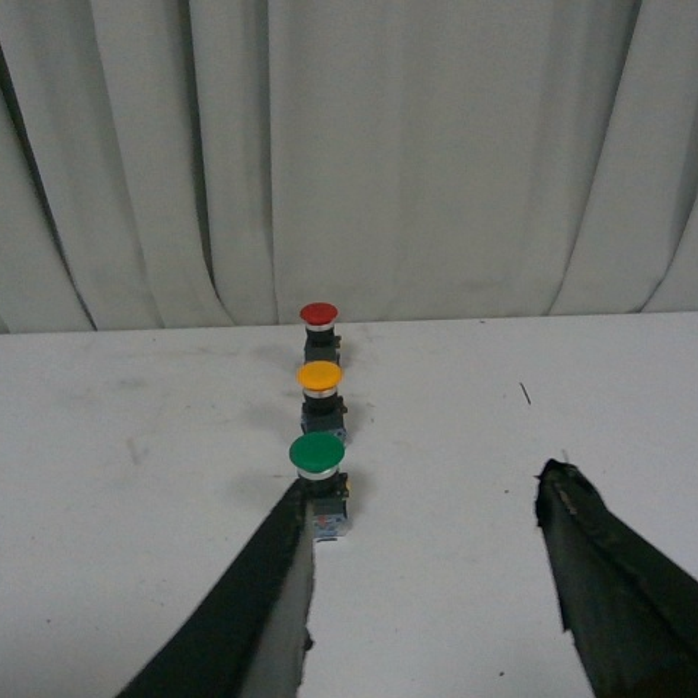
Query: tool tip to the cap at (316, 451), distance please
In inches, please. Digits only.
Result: 12.1
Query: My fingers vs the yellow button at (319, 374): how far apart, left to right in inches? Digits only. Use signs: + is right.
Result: -1.5
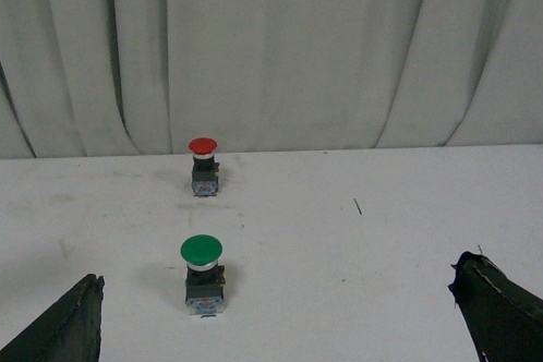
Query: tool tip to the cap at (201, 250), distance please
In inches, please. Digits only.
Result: 12.0
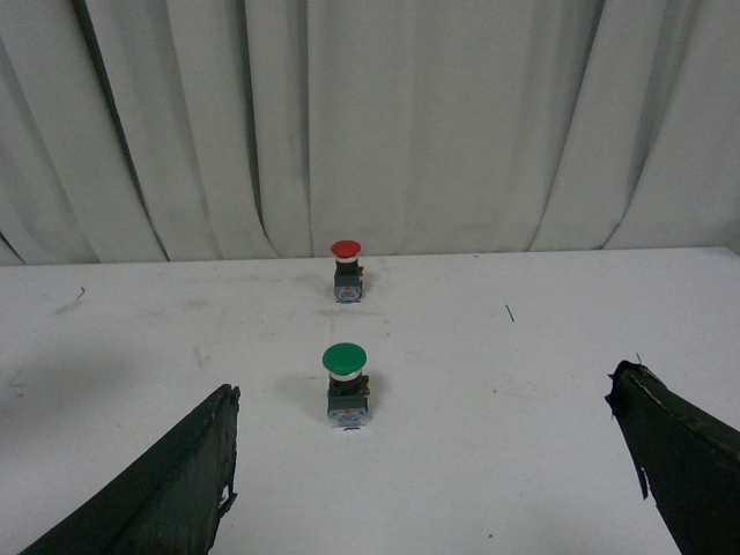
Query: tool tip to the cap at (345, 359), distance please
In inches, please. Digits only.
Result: 12.0
